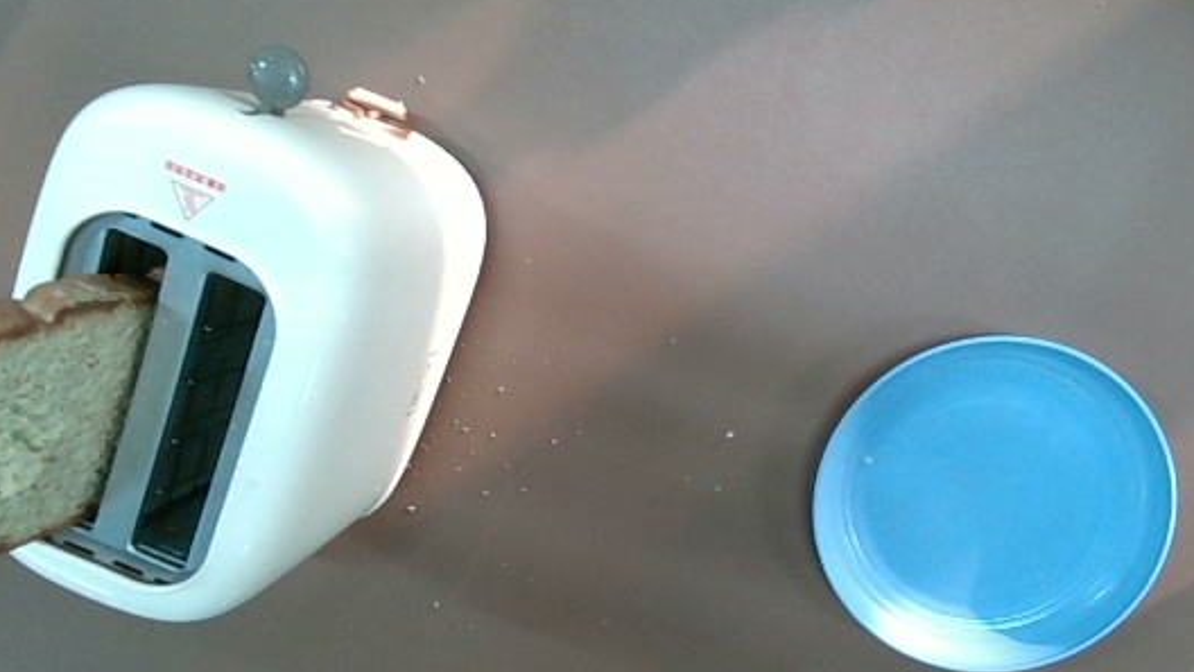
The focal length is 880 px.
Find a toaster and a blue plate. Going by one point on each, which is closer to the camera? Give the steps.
Toaster: at (310, 234), depth ≈ 33.0 cm
Blue plate: at (998, 483), depth ≈ 50.3 cm
Depths: 33.0 < 50.3
Closer: toaster
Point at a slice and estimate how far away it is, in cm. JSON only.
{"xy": [68, 347], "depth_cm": 32.0}
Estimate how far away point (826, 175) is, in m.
0.473
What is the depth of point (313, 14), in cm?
46.6
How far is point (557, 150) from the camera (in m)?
0.476
